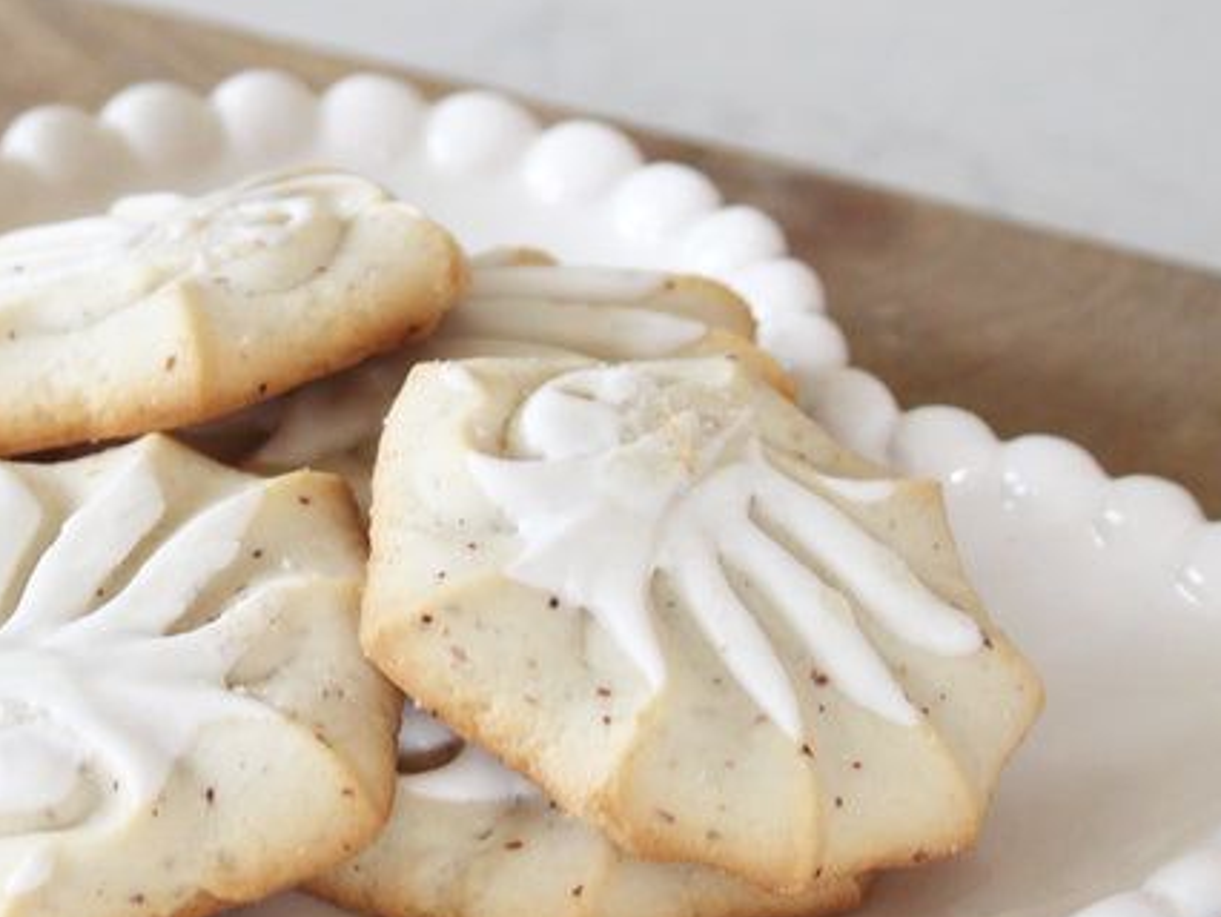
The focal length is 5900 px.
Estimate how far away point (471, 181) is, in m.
0.72
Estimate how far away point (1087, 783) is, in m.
0.63
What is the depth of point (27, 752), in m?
0.59
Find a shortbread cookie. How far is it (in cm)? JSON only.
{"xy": [130, 322], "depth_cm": 63.0}
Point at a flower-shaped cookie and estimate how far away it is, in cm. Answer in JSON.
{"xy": [686, 614], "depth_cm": 59.6}
